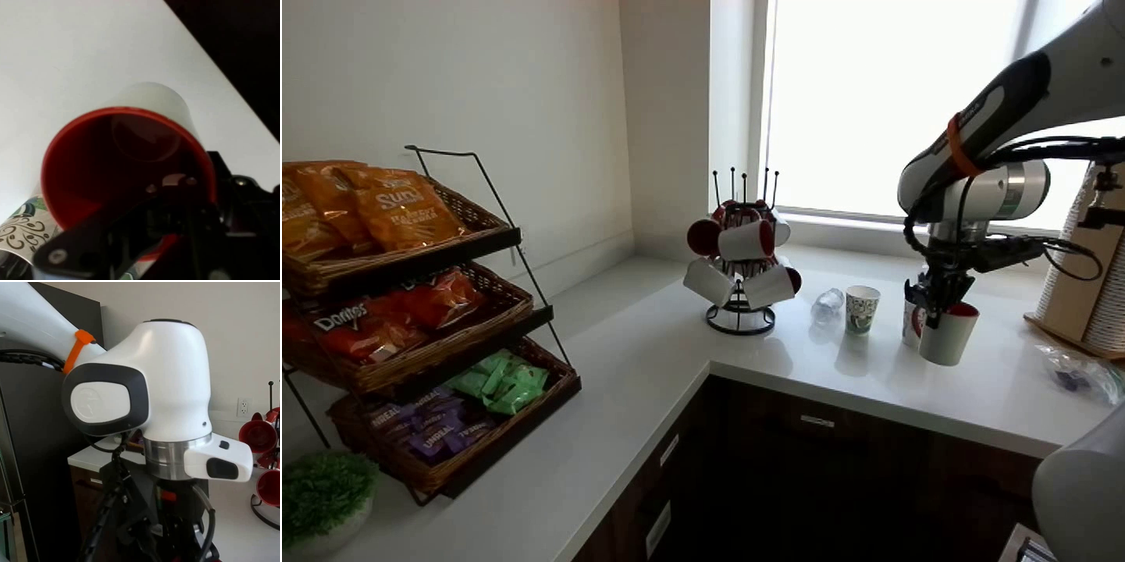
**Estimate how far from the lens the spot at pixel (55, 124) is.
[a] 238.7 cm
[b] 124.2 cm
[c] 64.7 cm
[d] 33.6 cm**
[d]

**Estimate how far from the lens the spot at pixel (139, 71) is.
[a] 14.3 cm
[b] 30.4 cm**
[b]

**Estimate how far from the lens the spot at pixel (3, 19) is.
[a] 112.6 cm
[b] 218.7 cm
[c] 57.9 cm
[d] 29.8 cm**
[d]

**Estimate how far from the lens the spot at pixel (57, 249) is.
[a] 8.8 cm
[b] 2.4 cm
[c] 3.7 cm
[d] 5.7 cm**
[a]

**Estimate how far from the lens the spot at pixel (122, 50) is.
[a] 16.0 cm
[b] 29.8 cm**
[b]

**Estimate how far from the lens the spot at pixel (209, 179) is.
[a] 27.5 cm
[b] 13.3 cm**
[b]

